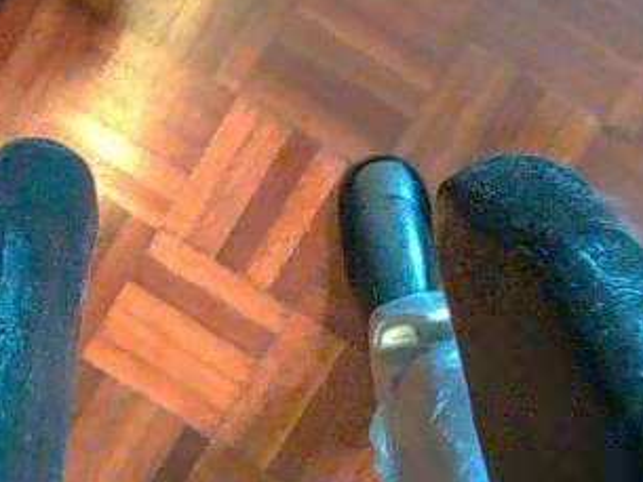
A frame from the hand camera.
**Question:** Camera-to-spot at pixel (380, 1) range?
[A] 0.339 m
[B] 0.655 m
[C] 0.176 m
[D] 1.266 m
**Answer:** B

**Question:** Estimate, in the real 3D scene, the distance from the spot at pixel (582, 76) to the spot at pixel (161, 255).
[A] 0.643 m
[B] 1.166 m
[C] 0.354 m
**Answer:** C

**Question:** Distance from camera to the spot at pixel (57, 47): does it exceed 0.3 m?
[A] Yes
[B] No
**Answer:** A

**Question:** Please report the distance between the lens and the spot at pixel (603, 219).
[A] 0.051 m
[B] 0.085 m
[C] 0.030 m
[D] 0.018 m
**Answer:** B

**Question:** What's the z-distance of the spot at pixel (266, 285) from the camera?
[A] 0.682 m
[B] 1.371 m
**Answer:** A

